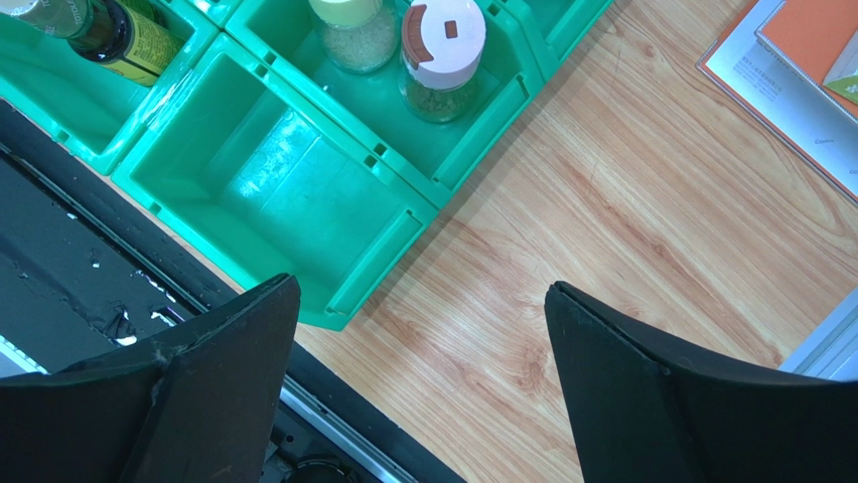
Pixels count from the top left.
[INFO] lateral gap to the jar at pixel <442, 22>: Right: 0.01 m
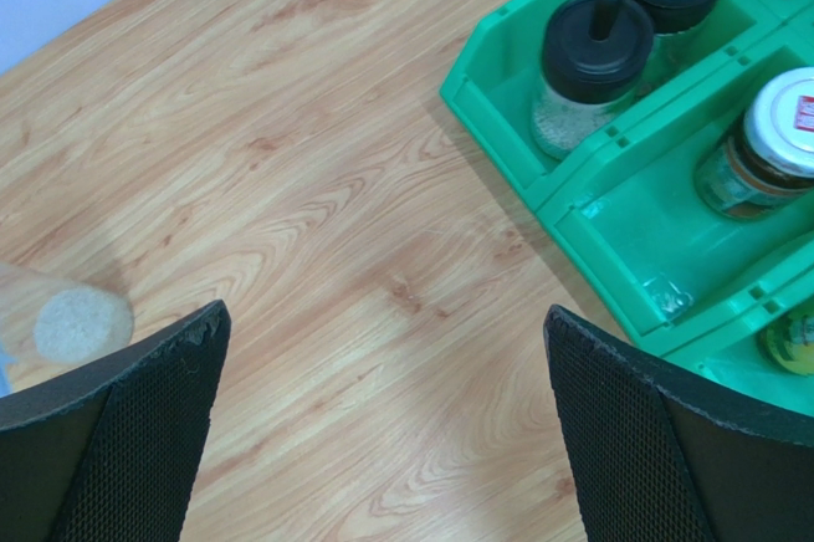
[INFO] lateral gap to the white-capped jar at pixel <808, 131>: Right: 0.23 m
